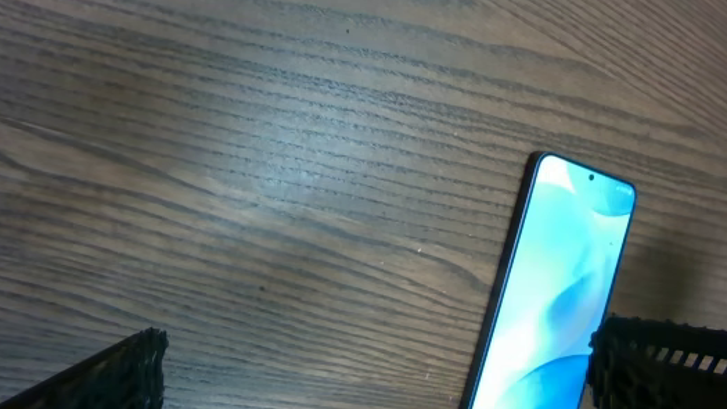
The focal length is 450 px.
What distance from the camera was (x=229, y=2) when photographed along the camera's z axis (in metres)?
0.176

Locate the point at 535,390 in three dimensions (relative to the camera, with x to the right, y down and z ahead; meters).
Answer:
(0.093, 0.100, 0.238)

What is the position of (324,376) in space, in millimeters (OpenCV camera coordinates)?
(-17, 78, 205)

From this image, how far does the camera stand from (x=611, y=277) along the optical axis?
0.812ft

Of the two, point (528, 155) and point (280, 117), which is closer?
point (280, 117)

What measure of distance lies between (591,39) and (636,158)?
76 mm

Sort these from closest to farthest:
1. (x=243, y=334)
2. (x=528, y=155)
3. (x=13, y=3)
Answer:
(x=13, y=3)
(x=243, y=334)
(x=528, y=155)

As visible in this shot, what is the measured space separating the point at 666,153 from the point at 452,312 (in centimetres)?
17.2

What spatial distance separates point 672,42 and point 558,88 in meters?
0.094

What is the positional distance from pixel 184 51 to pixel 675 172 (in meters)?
0.283

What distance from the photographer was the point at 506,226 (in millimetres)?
230

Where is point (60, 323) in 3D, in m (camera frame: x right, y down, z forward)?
(-0.111, 0.043, 0.168)

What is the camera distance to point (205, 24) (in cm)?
17.4

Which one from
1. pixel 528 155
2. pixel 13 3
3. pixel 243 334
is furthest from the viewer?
pixel 528 155

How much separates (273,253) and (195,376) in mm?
59

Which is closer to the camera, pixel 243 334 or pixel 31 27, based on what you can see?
pixel 31 27

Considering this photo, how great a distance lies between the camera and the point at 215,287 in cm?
18.5

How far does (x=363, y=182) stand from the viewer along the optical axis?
202mm

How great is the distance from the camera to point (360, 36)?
19.5 cm

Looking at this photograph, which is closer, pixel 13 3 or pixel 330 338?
pixel 13 3

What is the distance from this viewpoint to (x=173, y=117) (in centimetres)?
17.4

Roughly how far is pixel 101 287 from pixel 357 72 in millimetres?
132

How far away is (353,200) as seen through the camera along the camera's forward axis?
0.201m
